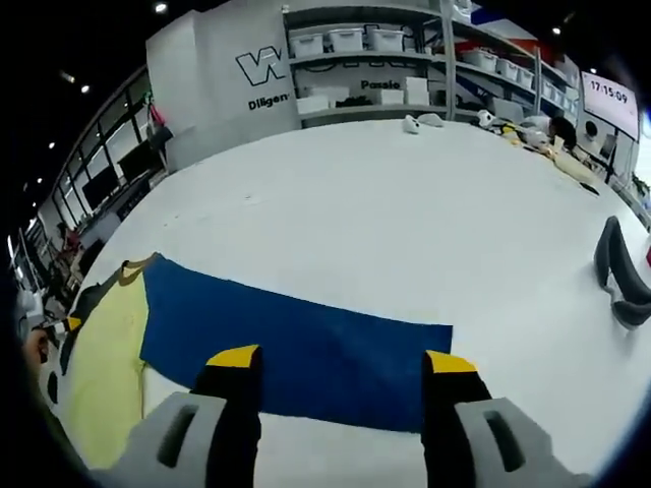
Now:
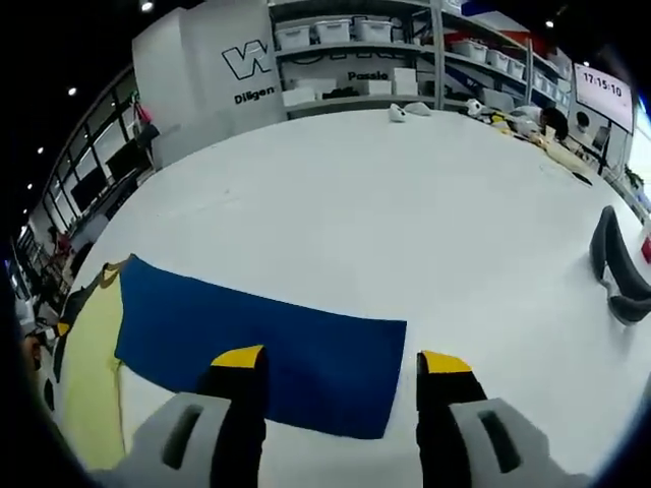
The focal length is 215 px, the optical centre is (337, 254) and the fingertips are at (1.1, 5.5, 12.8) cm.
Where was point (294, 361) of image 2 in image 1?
[321, 357]
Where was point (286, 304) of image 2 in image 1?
[314, 304]
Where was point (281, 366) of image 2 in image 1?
[300, 363]
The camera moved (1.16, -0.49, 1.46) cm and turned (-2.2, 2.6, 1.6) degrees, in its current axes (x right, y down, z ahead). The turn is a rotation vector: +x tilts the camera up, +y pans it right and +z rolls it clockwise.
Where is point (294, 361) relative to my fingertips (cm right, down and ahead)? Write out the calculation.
In image 1: (321, 357)
Lens distortion: too large to triangulate
Depth by eye: about 14.0 cm
Right of the camera: about -3.1 cm
Down from the camera: about 7.8 cm
Offset = (right, down, depth) - fingertips = (-3.1, 7.8, 14.0) - (1.1, 5.5, 12.8) = (-4.2, 2.3, 1.2) cm
If I closed now, would that point be between the fingertips? no
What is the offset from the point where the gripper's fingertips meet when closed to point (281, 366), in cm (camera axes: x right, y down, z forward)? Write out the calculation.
In image 1: (300, 363)
Lens distortion: too large to triangulate
Depth by eye: about 13.7 cm
Right of the camera: about -4.1 cm
Down from the camera: about 8.1 cm
Offset = (right, down, depth) - fingertips = (-4.1, 8.1, 13.7) - (1.1, 5.5, 12.8) = (-5.2, 2.6, 0.9) cm
If I closed now, would that point be between the fingertips? no
